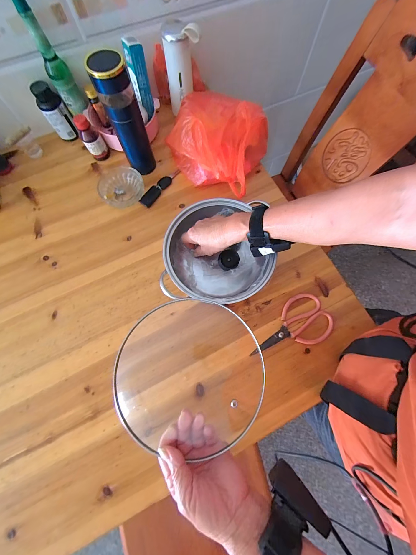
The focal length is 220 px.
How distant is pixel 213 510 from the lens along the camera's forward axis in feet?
0.779

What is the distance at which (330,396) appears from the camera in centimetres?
38.5

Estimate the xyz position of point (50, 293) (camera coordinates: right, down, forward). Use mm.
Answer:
(-336, 34, 468)

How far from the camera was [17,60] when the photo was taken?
445 millimetres

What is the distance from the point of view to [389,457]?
27.0 cm

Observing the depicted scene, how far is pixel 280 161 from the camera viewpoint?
124.3cm

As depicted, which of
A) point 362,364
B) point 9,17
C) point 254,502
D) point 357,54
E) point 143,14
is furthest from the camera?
point 357,54

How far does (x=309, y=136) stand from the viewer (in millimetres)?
783

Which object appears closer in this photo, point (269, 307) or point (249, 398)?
point (249, 398)

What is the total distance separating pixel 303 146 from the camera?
81.4cm

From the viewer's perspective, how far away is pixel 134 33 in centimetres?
49.3

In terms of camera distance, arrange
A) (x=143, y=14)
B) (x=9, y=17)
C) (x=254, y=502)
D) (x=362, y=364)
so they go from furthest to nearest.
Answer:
(x=143, y=14)
(x=9, y=17)
(x=362, y=364)
(x=254, y=502)

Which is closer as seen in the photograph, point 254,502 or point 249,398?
point 254,502

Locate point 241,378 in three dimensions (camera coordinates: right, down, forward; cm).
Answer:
(6.4, 19.1, 41.3)

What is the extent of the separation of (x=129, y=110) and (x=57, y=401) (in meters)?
0.562

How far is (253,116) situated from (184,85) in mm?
218

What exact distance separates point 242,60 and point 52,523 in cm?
122.9

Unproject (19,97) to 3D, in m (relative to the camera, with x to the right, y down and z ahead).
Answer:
(-0.431, -0.414, 0.498)

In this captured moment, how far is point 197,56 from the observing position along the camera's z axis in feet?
2.077

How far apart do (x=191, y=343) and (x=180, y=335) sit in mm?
27

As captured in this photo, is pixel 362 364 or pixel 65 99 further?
pixel 65 99

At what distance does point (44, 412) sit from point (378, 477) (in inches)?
21.16

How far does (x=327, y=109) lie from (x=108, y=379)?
992mm
